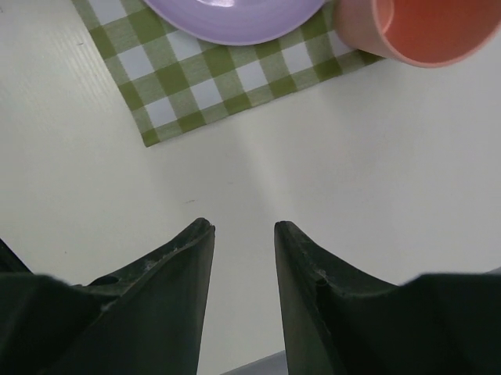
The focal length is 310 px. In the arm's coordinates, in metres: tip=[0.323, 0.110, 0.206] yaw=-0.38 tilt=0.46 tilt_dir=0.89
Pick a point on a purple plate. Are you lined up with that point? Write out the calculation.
Purple plate: pixel (232, 23)
Spot straight below the gripper: (219, 127)
Error right in the picture ≈ 0.014 m
Error up in the picture ≈ 0.097 m
Picture right, in the arm's axes = (cos(yaw), sin(yaw)) = (cos(-0.38), sin(-0.38)) = (0.929, -0.371)
Picture up, in the arm's axes = (-sin(yaw), cos(yaw)) = (0.371, 0.929)
Move = error right × picture right + error up × picture up = 0.014 × (0.929, -0.371) + 0.097 × (0.371, 0.929) = (0.049, 0.085) m
Target = tip + move = (0.323, 0.110) + (0.049, 0.085) = (0.372, 0.195) m
Length of the move = √(0.049² + 0.085²) = 0.098 m
Lined up (within 0.02 m)? 0.098 ≥ 0.02, so no
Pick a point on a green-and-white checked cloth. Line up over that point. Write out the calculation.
Green-and-white checked cloth: pixel (182, 82)
Spot straight below the gripper: (219, 127)
Error right in the picture ≈ -0.034 m
Error up in the picture ≈ 0.046 m
Picture right, in the arm's axes = (cos(yaw), sin(yaw)) = (cos(-0.38), sin(-0.38)) = (0.929, -0.371)
Picture up, in the arm's axes = (-sin(yaw), cos(yaw)) = (0.371, 0.929)
Move = error right × picture right + error up × picture up = -0.034 × (0.929, -0.371) + 0.046 × (0.371, 0.929) = (-0.015, 0.055) m
Target = tip + move = (0.323, 0.110) + (-0.015, 0.055) = (0.308, 0.165) m
Length of the move = √((-0.015)² + 0.055²) = 0.057 m
Lined up before moving (within 0.02 m)? 0.057 ≥ 0.02, so no
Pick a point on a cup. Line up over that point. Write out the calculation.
Cup: pixel (419, 33)
Spot straight below the gripper: (219, 127)
Error right in the picture ≈ 0.164 m
Error up in the picture ≈ 0.089 m
Picture right, in the arm's axes = (cos(yaw), sin(yaw)) = (cos(-0.38), sin(-0.38)) = (0.929, -0.371)
Picture up, in the arm's axes = (-sin(yaw), cos(yaw)) = (0.371, 0.929)
Move = error right × picture right + error up × picture up = 0.164 × (0.929, -0.371) + 0.089 × (0.371, 0.929) = (0.185, 0.022) m
Target = tip + move = (0.323, 0.110) + (0.185, 0.022) = (0.508, 0.132) m
Length of the move = √(0.185² + 0.022²) = 0.186 m
Lined up before moving (within 0.02 m)? 0.186 ≥ 0.02, so no
